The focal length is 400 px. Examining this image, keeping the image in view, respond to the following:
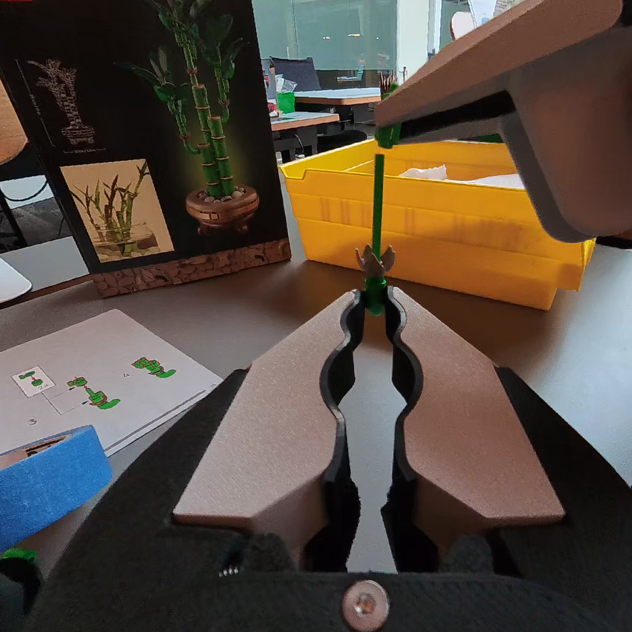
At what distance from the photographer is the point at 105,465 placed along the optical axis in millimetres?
196

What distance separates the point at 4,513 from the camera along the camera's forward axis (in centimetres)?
15.1

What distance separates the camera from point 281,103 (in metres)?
2.352

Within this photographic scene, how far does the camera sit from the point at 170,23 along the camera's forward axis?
1.138ft

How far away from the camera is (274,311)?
36.9 cm

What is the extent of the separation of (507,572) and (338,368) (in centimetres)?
5.7

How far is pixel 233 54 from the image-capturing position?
0.367 meters

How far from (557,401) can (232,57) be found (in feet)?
1.249

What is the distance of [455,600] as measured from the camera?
0.047 metres

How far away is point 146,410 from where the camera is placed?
275 millimetres

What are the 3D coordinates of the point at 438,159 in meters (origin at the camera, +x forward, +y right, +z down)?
(0.500, 0.165, -0.201)

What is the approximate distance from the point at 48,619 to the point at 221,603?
0.079 feet

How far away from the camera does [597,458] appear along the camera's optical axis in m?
0.065

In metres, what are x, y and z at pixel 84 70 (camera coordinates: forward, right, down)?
(0.346, -0.169, -0.187)

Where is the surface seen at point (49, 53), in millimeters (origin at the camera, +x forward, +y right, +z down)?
(337, -188, -192)

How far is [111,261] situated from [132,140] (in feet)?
0.363
